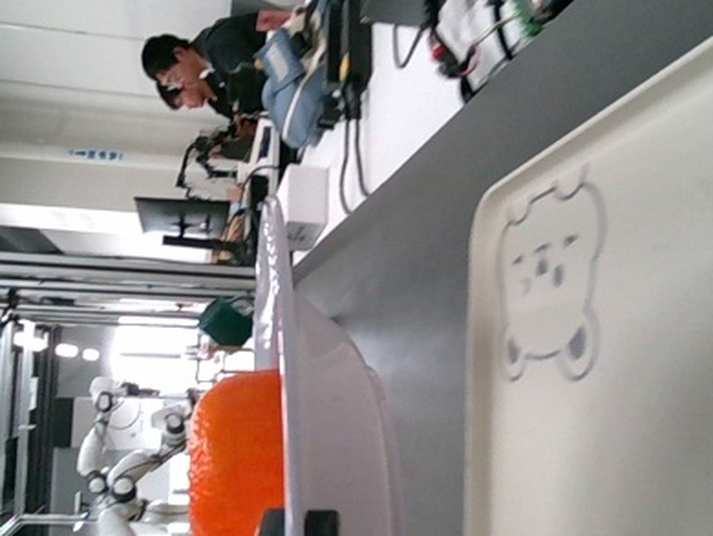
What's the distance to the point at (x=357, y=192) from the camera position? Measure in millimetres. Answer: around 906 mm
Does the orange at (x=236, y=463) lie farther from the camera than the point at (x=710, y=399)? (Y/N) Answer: N
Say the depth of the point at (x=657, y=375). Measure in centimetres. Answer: around 26.8 cm
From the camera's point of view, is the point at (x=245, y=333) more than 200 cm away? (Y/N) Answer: N
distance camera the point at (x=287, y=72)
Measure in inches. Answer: around 45.2 in
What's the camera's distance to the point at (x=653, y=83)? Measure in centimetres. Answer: around 27.2 cm
